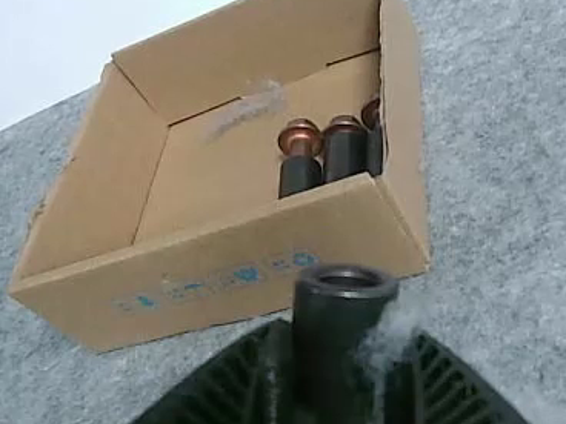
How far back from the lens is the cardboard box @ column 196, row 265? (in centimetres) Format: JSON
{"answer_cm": 24.3}
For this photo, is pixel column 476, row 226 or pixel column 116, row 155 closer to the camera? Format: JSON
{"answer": "pixel column 476, row 226"}
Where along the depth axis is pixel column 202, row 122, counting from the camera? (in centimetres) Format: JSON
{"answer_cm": 38.0}
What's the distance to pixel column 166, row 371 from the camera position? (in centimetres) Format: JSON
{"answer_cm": 27.1}
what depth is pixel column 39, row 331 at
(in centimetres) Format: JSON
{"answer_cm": 33.6}
